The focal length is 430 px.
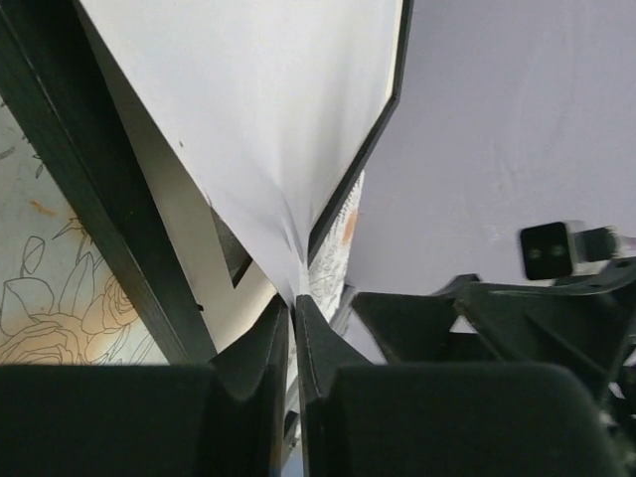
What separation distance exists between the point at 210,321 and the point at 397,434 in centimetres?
17.1

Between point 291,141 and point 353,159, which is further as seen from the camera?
point 353,159

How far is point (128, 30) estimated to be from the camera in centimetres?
10.7

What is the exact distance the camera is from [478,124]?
458mm

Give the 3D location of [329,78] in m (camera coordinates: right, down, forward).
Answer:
(0.007, -0.097, 0.259)

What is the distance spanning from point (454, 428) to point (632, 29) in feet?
1.567

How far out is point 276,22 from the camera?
7.11 inches

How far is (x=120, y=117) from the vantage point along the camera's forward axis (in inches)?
4.41

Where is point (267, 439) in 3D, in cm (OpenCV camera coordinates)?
(-0.6, 2.6, 5.4)

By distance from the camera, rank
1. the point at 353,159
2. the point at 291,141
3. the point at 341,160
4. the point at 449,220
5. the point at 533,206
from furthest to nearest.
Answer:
the point at 449,220, the point at 533,206, the point at 353,159, the point at 341,160, the point at 291,141

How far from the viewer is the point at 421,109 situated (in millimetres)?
471

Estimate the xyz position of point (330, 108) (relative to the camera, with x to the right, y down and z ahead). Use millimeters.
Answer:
(8, -83, 276)

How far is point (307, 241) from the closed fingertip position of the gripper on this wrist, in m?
0.142

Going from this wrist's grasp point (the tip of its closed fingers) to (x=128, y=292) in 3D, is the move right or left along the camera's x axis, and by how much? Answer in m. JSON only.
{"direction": "left", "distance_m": 0.056}

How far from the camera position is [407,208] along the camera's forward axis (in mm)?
532

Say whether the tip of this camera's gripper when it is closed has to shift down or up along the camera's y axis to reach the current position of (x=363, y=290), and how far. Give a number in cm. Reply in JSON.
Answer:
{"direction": "down", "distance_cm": 5.5}

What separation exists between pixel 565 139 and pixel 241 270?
38.2 cm

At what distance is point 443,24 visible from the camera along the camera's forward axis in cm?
42.5

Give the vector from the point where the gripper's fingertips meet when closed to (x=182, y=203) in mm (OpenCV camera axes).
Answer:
(-40, -33, 2)

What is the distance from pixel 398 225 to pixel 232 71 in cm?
41.3

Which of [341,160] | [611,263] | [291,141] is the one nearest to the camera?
[291,141]

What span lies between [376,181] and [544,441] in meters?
0.508

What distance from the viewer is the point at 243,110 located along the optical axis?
17.6 centimetres

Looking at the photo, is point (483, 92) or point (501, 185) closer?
point (483, 92)

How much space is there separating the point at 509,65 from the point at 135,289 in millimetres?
419

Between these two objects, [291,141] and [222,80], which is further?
[291,141]

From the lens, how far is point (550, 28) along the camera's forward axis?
0.398m
